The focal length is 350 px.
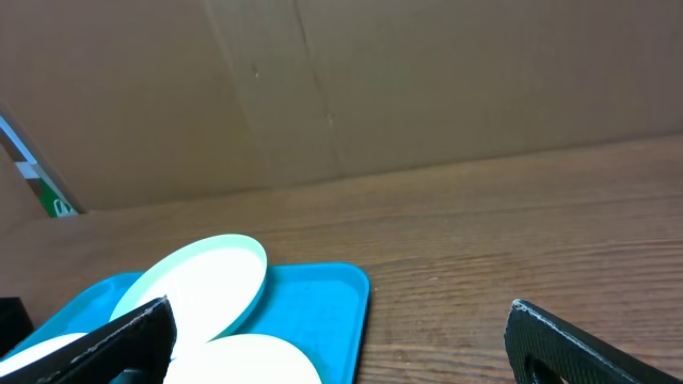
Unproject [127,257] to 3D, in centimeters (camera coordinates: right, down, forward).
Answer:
(-35.6, 11.3, 58.0)

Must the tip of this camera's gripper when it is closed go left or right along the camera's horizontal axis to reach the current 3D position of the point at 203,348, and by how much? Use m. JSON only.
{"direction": "left", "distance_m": 0.125}

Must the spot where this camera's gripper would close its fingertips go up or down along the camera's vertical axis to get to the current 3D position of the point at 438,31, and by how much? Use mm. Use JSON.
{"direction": "up", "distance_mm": 260}

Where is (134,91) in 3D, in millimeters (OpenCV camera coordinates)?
(-392, -192, 662)

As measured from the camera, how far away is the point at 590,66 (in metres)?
0.464

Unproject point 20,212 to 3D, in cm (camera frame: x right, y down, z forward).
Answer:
(-84.9, 5.9, 91.6)

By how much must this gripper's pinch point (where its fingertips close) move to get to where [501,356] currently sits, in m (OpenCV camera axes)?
(0.126, 0.094, 0.170)

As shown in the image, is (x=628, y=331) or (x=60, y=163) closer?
(x=628, y=331)

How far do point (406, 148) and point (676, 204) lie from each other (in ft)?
1.126

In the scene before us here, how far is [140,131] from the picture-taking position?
711mm

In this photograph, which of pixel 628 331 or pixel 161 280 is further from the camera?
pixel 161 280

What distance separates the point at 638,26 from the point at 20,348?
0.839 m

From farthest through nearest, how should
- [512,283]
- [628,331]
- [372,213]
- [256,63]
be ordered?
[256,63]
[372,213]
[512,283]
[628,331]

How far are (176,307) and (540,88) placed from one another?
56.8 cm

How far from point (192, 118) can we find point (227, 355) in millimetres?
486

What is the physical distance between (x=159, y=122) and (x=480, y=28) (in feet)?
1.963

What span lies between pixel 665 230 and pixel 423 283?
240 mm

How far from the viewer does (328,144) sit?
2.038 ft

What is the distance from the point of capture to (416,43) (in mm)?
501

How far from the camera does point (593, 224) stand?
36.9 cm

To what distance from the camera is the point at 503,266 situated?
1.147 ft

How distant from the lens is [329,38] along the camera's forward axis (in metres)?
0.527

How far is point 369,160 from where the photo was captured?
24.33 inches

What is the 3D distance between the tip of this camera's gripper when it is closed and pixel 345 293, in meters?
0.287

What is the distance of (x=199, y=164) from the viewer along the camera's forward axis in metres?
0.719

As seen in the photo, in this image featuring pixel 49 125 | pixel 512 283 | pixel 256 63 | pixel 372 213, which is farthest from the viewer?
pixel 49 125

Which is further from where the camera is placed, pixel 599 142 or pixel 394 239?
pixel 599 142
